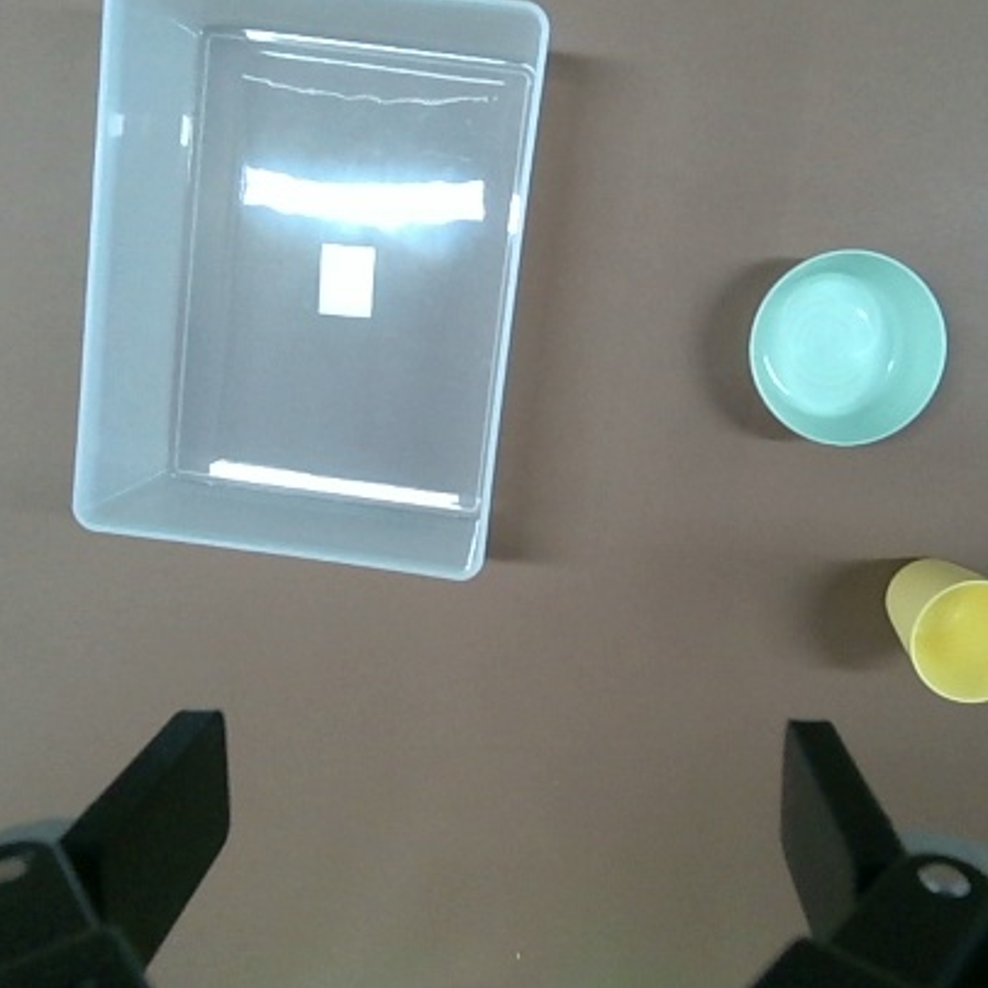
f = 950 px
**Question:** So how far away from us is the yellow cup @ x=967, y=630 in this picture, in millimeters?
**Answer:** 612 millimeters

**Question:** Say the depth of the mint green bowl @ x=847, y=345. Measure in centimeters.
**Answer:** 62.1 centimeters

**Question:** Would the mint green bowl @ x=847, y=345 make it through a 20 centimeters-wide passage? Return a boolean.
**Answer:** true

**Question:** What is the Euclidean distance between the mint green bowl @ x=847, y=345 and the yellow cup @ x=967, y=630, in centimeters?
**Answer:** 20.1 centimeters

